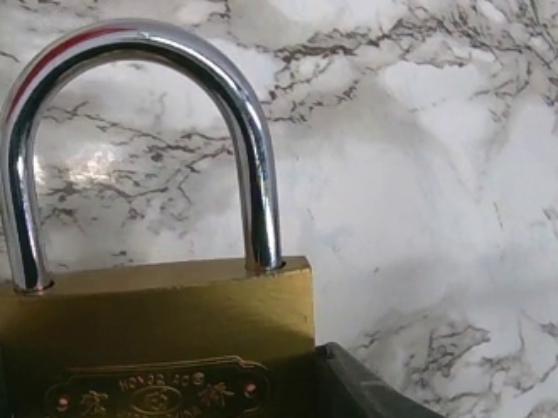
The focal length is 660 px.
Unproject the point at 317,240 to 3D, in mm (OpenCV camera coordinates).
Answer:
(12, 10, 212)

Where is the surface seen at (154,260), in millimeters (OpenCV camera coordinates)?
(-33, 14, 172)

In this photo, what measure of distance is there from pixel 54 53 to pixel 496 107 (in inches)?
7.99

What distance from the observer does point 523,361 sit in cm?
29.2

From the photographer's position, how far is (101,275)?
0.451 ft

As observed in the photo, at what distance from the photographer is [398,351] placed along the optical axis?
238 mm

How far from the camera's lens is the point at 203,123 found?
0.602 ft

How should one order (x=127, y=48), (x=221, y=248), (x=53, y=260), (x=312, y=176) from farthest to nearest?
(x=312, y=176)
(x=221, y=248)
(x=53, y=260)
(x=127, y=48)

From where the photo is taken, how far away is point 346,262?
0.220 meters

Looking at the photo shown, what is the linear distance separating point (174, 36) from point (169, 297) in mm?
50

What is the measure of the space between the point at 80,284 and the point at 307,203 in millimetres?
93

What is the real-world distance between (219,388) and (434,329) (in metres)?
0.137

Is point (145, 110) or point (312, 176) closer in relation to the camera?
point (145, 110)

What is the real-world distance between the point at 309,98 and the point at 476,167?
91 mm

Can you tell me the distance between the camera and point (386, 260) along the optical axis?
234mm

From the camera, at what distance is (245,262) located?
13.9 cm

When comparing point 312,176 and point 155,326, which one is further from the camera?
point 312,176

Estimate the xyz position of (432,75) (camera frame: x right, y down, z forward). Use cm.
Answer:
(5.4, -4.7, 25.2)

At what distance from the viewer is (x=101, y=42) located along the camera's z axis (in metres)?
0.121

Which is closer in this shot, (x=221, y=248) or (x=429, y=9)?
(x=221, y=248)

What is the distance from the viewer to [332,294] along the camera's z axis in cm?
21.6

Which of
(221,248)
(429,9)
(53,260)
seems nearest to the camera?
(53,260)

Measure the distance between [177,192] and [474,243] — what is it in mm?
138
